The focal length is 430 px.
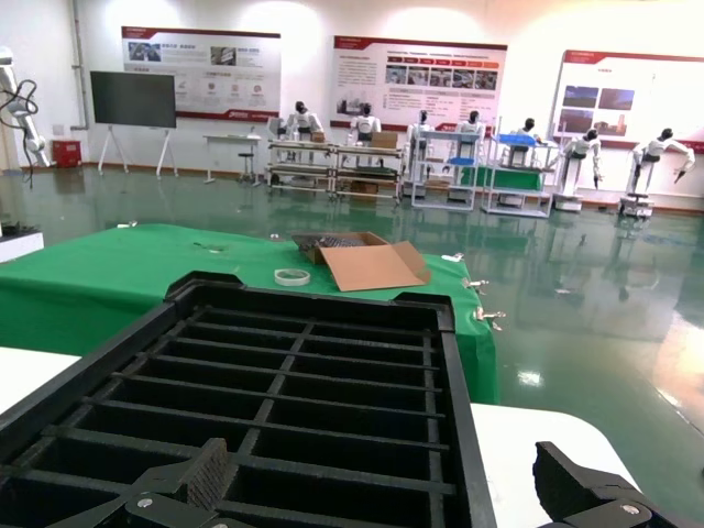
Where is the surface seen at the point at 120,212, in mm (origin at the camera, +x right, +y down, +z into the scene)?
(-2453, -567, 4491)

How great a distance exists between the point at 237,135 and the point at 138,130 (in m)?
1.565

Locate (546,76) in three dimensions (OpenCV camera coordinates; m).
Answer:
(2.590, -2.572, 5.771)

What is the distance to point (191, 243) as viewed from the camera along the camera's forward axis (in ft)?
3.605

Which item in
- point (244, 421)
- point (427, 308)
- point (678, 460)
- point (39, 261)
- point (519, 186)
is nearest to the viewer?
point (244, 421)

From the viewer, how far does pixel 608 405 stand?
2.025m

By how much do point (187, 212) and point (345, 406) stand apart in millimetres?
4793

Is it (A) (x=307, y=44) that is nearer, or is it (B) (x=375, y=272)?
(B) (x=375, y=272)

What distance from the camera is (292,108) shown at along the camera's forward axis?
632.7 cm

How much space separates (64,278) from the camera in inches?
32.01

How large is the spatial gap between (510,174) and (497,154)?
44.2 centimetres

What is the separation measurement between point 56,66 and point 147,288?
7194 mm

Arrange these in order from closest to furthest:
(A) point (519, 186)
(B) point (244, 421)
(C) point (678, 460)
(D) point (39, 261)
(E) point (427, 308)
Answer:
(B) point (244, 421)
(E) point (427, 308)
(D) point (39, 261)
(C) point (678, 460)
(A) point (519, 186)

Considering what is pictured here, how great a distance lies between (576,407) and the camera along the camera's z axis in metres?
1.995

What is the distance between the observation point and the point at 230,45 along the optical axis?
607.5 cm

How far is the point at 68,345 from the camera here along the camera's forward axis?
83.3cm

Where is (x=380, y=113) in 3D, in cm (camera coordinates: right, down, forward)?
(37.4, -222.9, 627.1)

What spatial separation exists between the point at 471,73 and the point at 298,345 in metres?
6.307

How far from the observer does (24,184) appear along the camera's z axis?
5335 millimetres

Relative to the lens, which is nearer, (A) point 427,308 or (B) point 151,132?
(A) point 427,308

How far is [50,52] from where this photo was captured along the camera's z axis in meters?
5.982

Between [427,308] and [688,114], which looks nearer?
[427,308]

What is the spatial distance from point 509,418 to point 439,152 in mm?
5757
